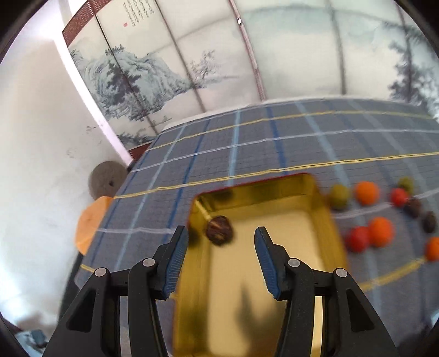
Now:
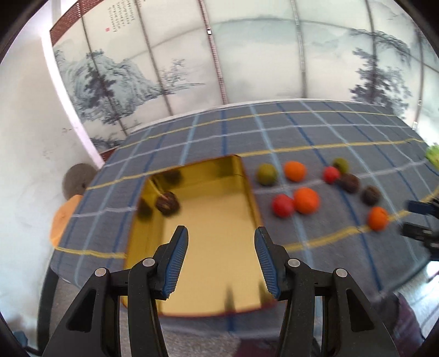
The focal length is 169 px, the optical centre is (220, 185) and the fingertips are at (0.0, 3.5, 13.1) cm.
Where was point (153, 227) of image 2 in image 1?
[202, 256]
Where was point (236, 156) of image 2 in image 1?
[307, 174]
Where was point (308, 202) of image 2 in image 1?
[384, 235]
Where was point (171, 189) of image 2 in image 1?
[223, 211]
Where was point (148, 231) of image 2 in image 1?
[197, 261]
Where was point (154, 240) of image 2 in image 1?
[203, 271]
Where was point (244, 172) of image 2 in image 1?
[316, 194]
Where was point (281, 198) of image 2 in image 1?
[360, 232]
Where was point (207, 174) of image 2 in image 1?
[271, 194]
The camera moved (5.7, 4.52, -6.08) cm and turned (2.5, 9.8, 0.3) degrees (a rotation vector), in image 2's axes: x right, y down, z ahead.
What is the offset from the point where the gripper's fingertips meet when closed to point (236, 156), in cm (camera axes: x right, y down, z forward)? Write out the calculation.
Match in image 1: (307, 174)
Lens distortion: too large to triangulate
Depth ≈ 28.4 cm
Right of the camera ≈ 2.8 cm
Down from the camera ≈ -5.0 cm
From the fingertips = (right, down, depth) − fingertips = (2.8, -5.0, 28.4) − (0.0, 3.5, 13.1) = (2.8, -8.5, 15.3) cm
Would closing now pinch that exact spot? no
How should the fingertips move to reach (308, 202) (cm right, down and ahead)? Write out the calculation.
Match in image 1: (384, 235)
Lens distortion: too large to triangulate
Depth ≈ 21.4 cm
Right of the camera ≈ 12.5 cm
Down from the camera ≈ 2.4 cm
From the fingertips = (right, down, depth) − fingertips = (12.5, 2.4, 21.4) − (0.0, 3.5, 13.1) = (12.5, -1.1, 8.3) cm
Would closing now pinch that exact spot? no
